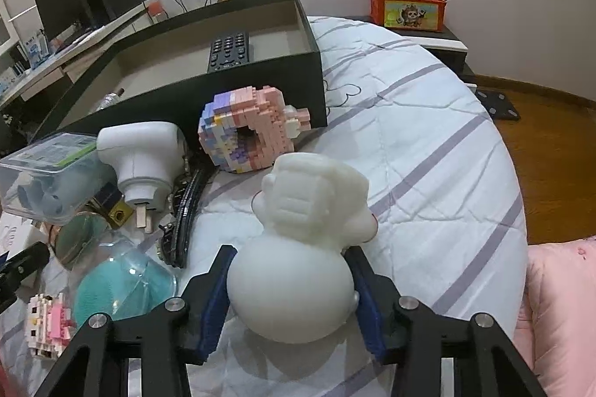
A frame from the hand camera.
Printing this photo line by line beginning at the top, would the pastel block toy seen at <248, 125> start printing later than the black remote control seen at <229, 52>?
yes
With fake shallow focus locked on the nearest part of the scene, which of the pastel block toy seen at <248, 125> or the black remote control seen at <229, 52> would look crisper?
the pastel block toy
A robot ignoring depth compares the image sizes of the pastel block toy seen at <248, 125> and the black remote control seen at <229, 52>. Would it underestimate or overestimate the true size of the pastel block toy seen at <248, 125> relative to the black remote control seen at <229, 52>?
overestimate
